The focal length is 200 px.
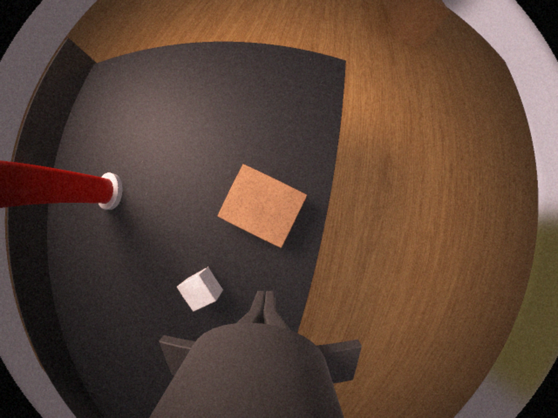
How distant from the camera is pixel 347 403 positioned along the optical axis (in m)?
0.984

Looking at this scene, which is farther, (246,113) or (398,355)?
(398,355)

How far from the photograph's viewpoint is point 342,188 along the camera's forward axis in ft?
3.295

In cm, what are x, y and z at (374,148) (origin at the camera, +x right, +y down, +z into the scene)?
(55.7, -35.3, 101.5)

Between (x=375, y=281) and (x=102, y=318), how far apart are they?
1280 millimetres

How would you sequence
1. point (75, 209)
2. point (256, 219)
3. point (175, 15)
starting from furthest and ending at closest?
point (175, 15) > point (75, 209) > point (256, 219)

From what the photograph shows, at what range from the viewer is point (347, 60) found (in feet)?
3.357

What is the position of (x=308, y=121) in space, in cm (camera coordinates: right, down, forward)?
(6.1, -18.3, 38.0)

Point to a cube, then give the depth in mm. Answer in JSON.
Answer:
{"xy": [200, 289], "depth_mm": 312}

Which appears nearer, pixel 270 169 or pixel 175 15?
pixel 270 169

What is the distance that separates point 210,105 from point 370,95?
110.3 centimetres

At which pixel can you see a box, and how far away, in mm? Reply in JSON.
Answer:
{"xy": [261, 205], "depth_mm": 333}

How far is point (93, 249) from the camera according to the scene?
1.173 feet

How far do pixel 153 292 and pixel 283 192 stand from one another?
1.222 ft

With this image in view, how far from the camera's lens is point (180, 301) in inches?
14.38

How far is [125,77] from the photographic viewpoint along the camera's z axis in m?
0.367

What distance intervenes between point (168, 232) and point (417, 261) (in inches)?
52.25

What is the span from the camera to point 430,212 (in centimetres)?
102.3

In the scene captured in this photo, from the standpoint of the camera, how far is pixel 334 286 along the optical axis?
99.5 centimetres
